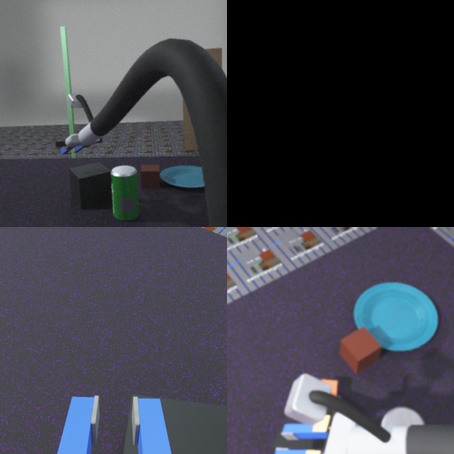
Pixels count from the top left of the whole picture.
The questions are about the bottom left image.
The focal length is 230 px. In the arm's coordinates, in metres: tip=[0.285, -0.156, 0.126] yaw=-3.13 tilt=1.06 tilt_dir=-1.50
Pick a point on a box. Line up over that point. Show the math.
Box: at (200, 435)
Going straight down, the gripper lands at: (129, 441)
Error right in the picture ~ 0.060 m
Error up in the picture ~ -0.007 m, after correcting for the viewing angle (in raw pixels, the point is above the landing spot)
Picture right, in the arm's axes = (cos(yaw), sin(yaw)) = (cos(-3.13), sin(-3.13)) = (-1.000, -0.012)
Picture up, in the arm's axes = (-sin(yaw), cos(yaw)) = (0.012, -1.000)
Move = error right * picture right + error up * picture up = 0.060 * (-1.000, -0.012) + (-0.007) * (0.012, -1.000) = (-0.060, 0.006) m
New position = tip + move = (0.285, -0.156) + (-0.060, 0.006) = (0.225, -0.150) m
Length of the move = sqrt((-0.060)**2 + 0.006**2) = 0.060 m
Already lined up (within 0.02 m)? 0.060 >= 0.02, so no
